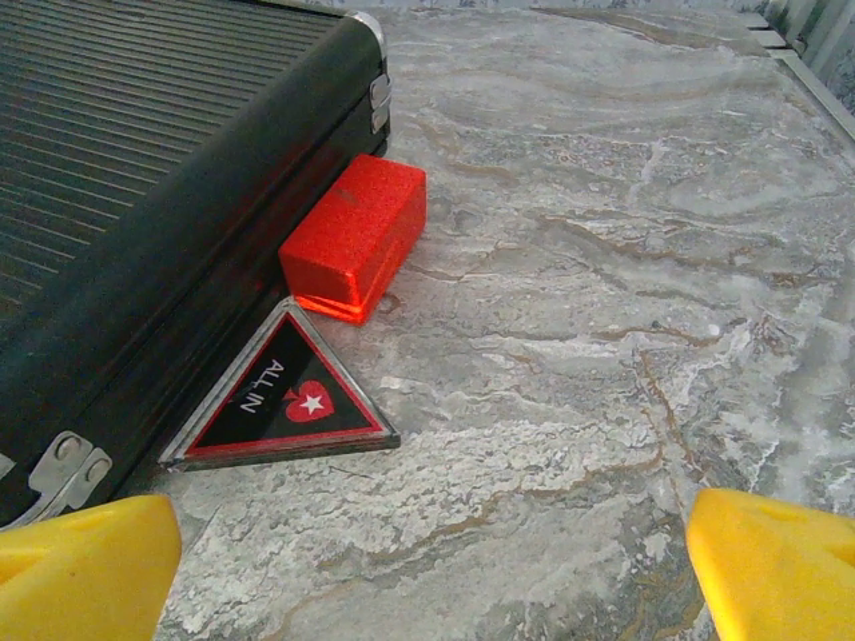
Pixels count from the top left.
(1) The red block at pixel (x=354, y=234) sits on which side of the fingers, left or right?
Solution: Left.
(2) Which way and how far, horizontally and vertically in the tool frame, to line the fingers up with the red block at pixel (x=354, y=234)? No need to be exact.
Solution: Move the gripper 3 cm to the left and 2 cm up.
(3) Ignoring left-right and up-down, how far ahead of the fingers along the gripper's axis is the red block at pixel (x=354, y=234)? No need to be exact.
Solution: 11 cm in the pointing direction.
